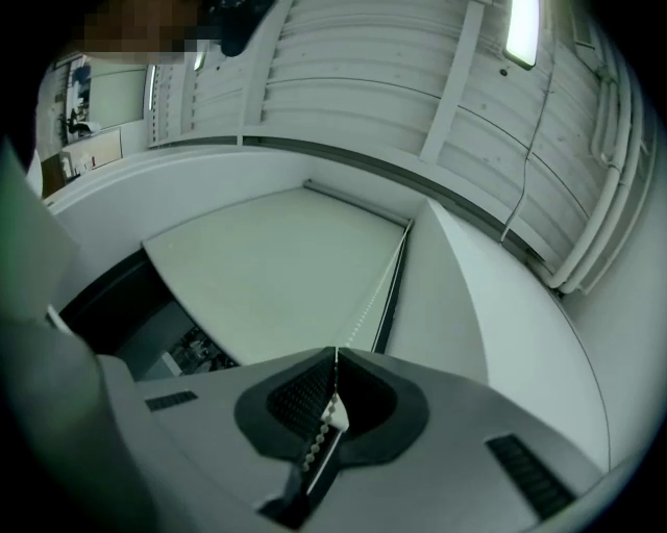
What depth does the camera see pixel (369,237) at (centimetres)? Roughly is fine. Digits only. 68
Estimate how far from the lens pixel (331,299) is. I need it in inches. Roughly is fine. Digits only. 15
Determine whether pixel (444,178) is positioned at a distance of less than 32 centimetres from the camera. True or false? False
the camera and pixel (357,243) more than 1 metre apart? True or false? False
